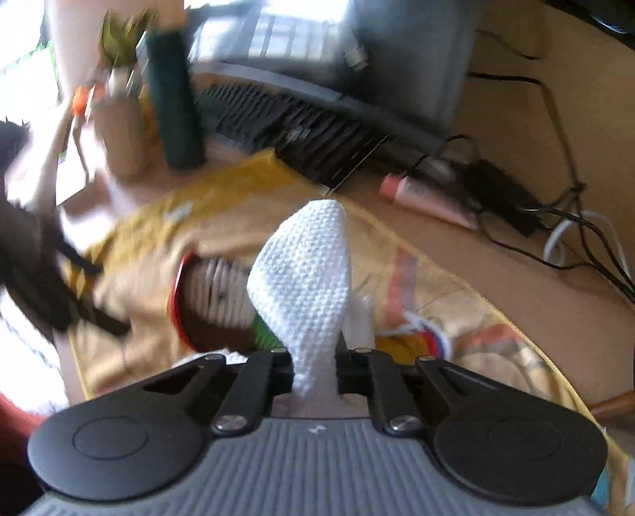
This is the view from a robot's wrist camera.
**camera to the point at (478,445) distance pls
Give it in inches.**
about 2 inches

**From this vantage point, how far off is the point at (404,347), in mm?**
about 211 millimeters

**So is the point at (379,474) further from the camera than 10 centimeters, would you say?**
nope

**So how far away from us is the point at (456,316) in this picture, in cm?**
about 23 centimeters

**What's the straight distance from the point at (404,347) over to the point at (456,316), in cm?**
about 6 centimeters

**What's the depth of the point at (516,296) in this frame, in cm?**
about 25 centimeters

